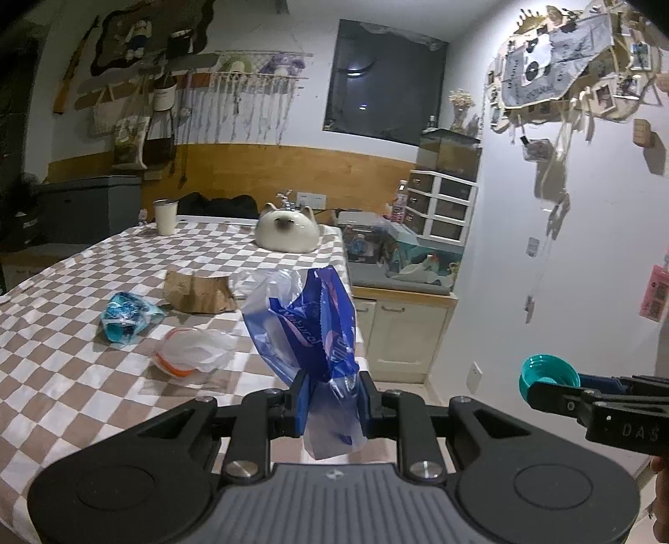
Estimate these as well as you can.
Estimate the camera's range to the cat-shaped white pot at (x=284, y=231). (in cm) 77.3 cm
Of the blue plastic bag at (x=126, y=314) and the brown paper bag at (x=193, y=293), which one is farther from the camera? The brown paper bag
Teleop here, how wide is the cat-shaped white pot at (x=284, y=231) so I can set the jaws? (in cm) 10.9 cm
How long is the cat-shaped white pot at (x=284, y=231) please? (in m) 0.169 m
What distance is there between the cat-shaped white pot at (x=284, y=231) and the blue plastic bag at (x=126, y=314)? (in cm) 49.9 cm
